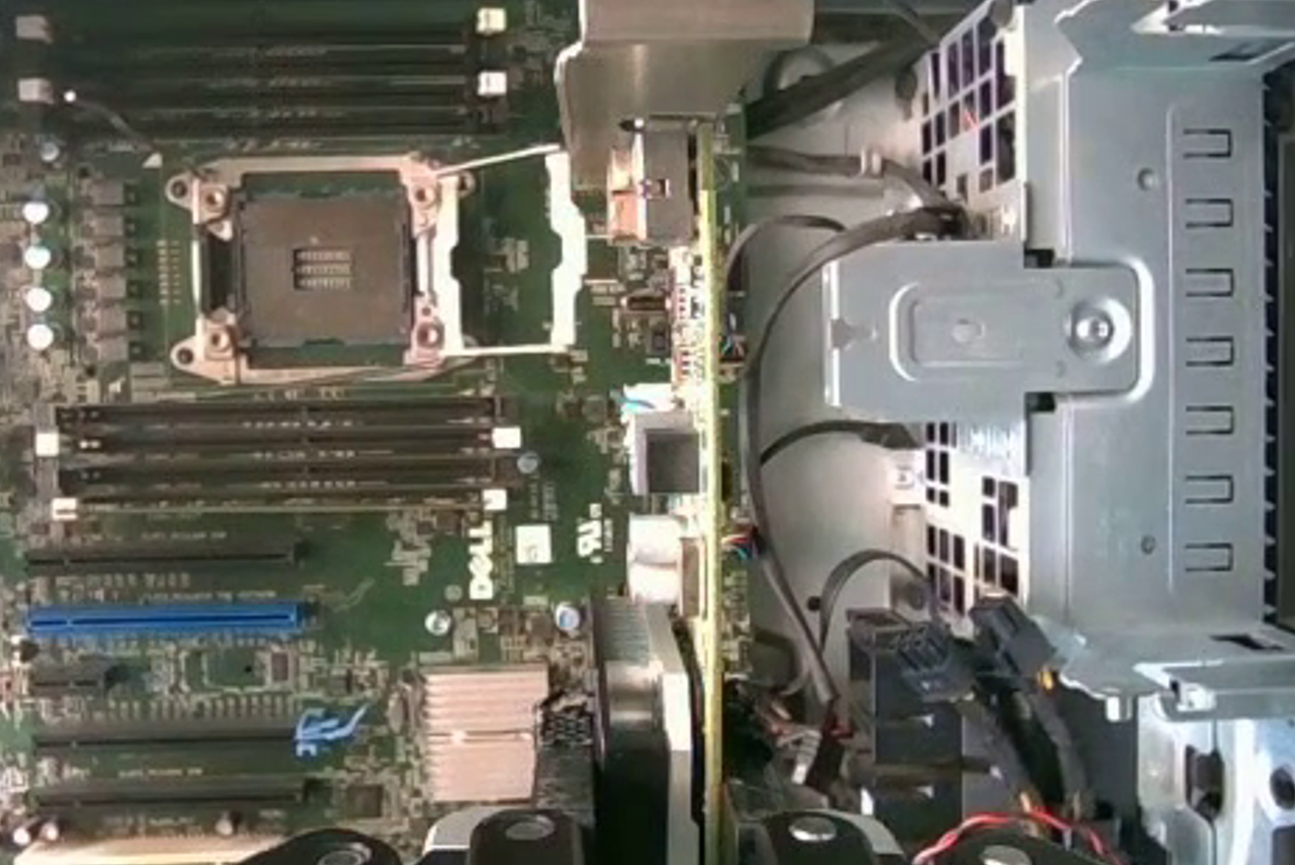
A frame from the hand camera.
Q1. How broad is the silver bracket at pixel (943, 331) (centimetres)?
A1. 4.9 centimetres

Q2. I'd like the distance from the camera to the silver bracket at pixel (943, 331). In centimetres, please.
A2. 29.8 centimetres

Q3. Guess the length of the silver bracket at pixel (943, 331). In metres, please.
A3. 0.086 metres

